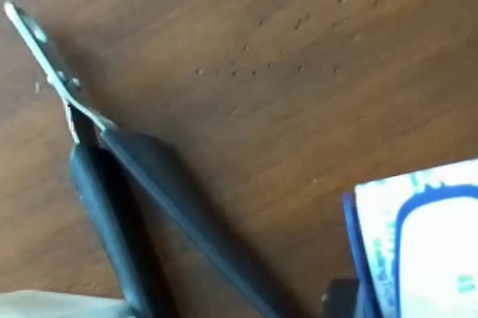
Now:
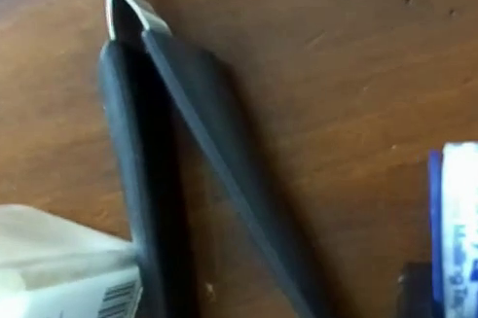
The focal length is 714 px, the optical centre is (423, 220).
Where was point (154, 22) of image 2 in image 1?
[107, 124]
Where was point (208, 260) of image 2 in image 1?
[186, 300]
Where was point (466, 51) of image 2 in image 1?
[353, 96]
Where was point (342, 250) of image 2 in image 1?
[291, 269]
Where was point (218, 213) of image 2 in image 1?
[186, 262]
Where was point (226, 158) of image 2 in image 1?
[186, 215]
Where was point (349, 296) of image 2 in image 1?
[303, 303]
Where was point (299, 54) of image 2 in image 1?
[225, 125]
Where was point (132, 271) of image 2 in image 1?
out of view
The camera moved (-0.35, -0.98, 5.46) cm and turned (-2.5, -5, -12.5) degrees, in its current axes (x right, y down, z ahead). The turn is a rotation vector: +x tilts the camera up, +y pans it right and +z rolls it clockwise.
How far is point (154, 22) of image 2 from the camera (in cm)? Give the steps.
Same point in image 1: (107, 124)
Lens distortion: small
Corrected for the turn = (107, 124) rotated by (2.5, 5, 12.5) degrees = (207, 38)
Disparity in x = 207 - 154 = 53 px
Pixels from centre = 207 - 423 = -216 px
Depth = (focal length * move right - pixels from centre * move ahead) / disparity = (714 * (-0.35) - (-216) * 5.46) / 53 = (-249.9 - (-1179.36)) / 53 = 929.46 / 53 = 17.5 cm
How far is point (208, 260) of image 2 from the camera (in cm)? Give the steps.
Same point in image 1: (186, 300)
Lens distortion: small
Corrected for the turn = (186, 300) rotated by (2.5, 5, 12.5) degrees = (245, 222)
Disparity in y = 222 - 260 = -38 px
Pixels from centre = 222 - 220 = 2 px
Depth = (focal length * move down - pixels from centre * move ahead) / disparity = (714 * (-0.98) - 2 * 5.46) / (-38) = (-699.72 - 10.92) / (-38) = -710.64 / (-38) = 18.7 cm
